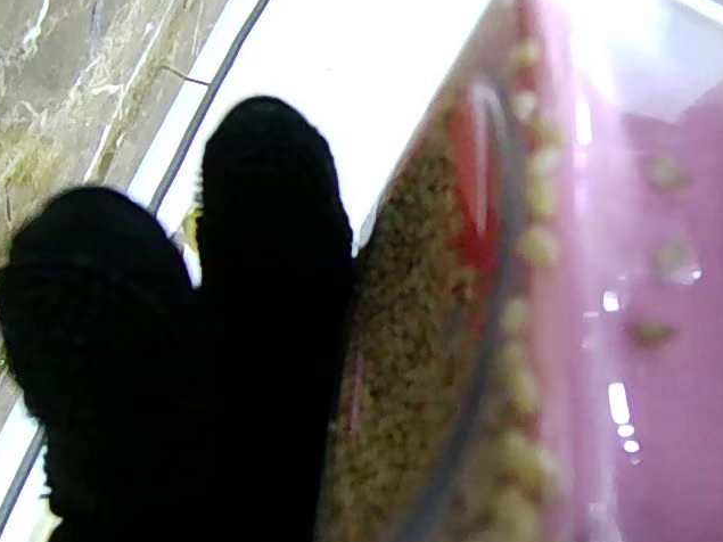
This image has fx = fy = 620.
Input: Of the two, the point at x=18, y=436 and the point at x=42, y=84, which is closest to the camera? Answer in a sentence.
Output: It looks like the point at x=42, y=84 is nearer.
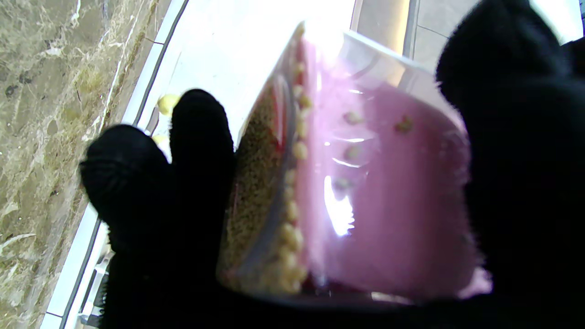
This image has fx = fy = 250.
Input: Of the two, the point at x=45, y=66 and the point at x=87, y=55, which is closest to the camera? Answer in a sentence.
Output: It looks like the point at x=45, y=66 is nearer.
